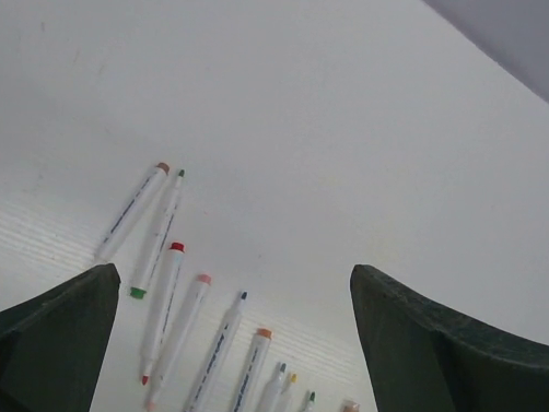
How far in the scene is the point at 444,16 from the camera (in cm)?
54.5

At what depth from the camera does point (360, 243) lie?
42.6cm

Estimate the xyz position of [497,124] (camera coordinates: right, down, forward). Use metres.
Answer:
(0.275, -0.101, 0.546)

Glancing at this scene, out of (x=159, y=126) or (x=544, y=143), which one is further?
(x=544, y=143)

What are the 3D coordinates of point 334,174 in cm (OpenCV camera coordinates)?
(5.8, -3.1, 43.0)

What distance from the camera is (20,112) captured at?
319mm

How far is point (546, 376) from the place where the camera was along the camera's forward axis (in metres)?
0.06

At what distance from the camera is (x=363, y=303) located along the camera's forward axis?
0.14 meters

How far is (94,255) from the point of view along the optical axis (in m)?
0.32

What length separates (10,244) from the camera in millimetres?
297

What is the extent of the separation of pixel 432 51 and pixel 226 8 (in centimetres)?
25.6

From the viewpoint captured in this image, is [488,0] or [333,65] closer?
[333,65]

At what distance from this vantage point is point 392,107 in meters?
0.48

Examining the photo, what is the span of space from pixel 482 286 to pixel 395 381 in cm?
42.6

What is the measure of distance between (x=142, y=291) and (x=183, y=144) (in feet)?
0.42

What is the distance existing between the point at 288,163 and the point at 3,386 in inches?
13.67

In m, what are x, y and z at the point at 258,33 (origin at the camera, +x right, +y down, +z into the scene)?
(-0.016, -0.169, 0.427)

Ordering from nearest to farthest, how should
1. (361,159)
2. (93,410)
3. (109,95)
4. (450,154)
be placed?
(93,410) < (109,95) < (361,159) < (450,154)

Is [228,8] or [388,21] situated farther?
[388,21]

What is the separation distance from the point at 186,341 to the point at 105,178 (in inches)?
5.71

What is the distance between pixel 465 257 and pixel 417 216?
76 mm

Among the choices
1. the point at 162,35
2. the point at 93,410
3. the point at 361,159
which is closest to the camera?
the point at 93,410

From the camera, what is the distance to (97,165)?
33.6cm
